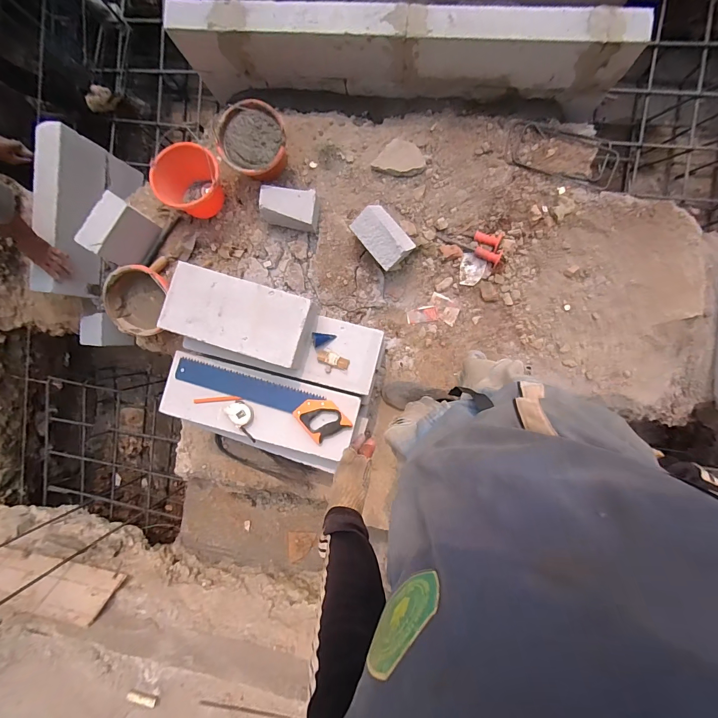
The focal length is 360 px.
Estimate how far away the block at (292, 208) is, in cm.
130.9
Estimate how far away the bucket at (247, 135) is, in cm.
128.5
